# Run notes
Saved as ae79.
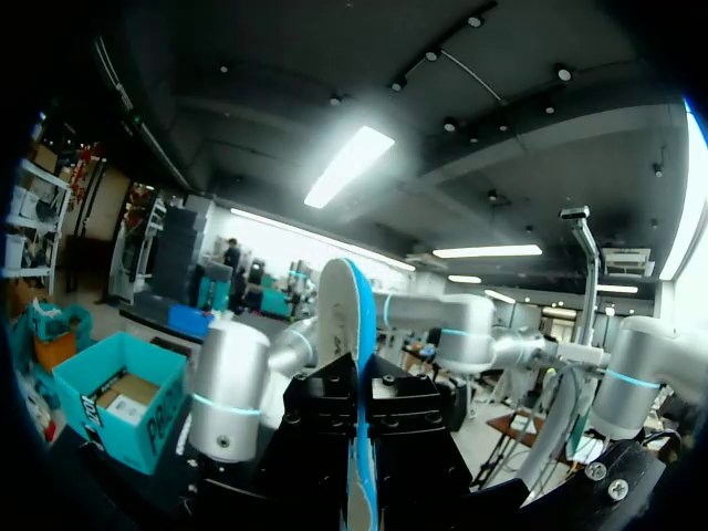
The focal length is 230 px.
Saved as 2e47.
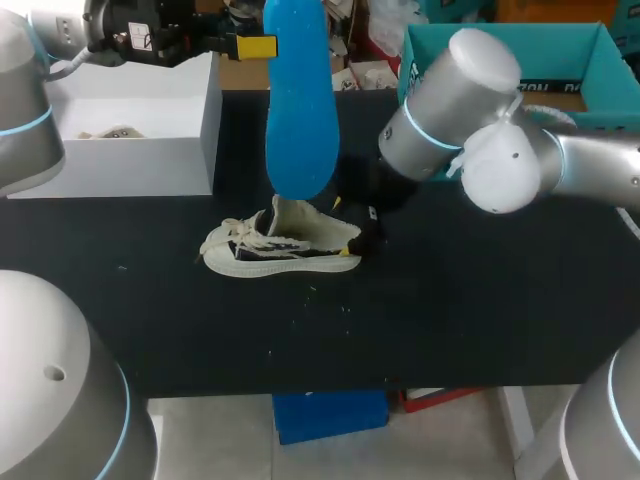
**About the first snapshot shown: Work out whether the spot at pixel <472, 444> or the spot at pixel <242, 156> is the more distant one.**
My answer is the spot at pixel <242, 156>.

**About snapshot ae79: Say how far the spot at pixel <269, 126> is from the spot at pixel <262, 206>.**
roughly 1.97 m

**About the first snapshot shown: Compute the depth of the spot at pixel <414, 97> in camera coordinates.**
1.67 m.

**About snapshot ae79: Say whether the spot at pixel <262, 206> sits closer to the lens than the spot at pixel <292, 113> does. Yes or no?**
No

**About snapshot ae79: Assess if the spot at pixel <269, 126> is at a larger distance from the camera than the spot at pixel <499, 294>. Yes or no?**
No

